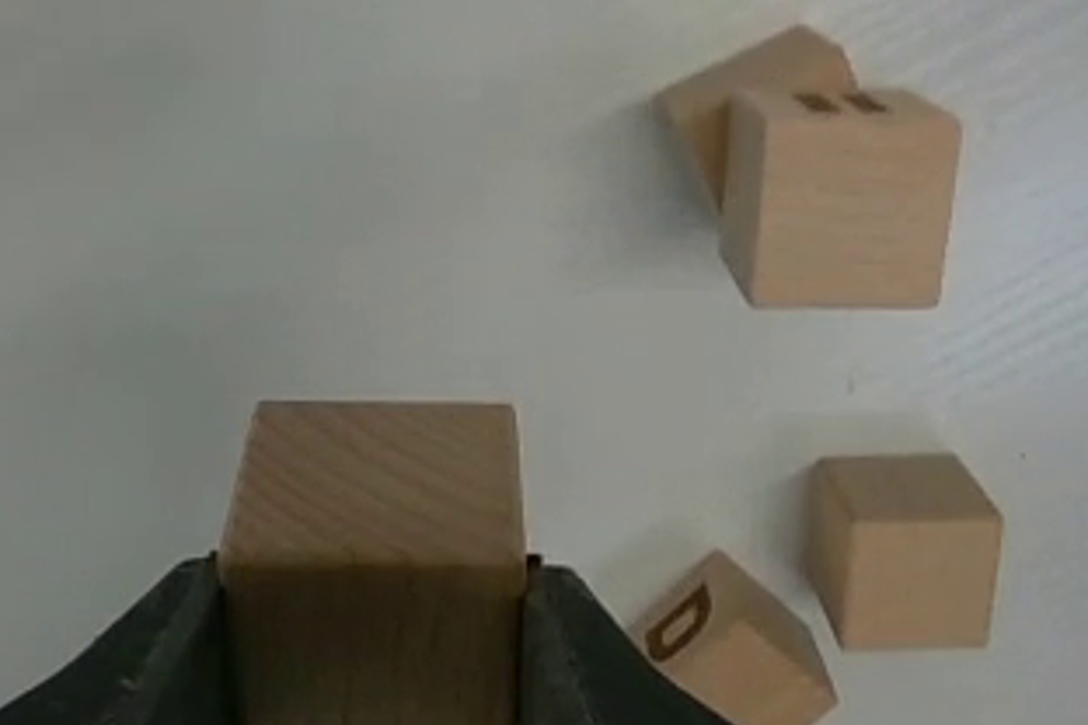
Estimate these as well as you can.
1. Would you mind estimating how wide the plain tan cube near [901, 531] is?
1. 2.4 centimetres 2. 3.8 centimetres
2
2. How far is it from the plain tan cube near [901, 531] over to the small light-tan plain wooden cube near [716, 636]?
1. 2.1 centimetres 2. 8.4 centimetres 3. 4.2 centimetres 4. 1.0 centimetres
3
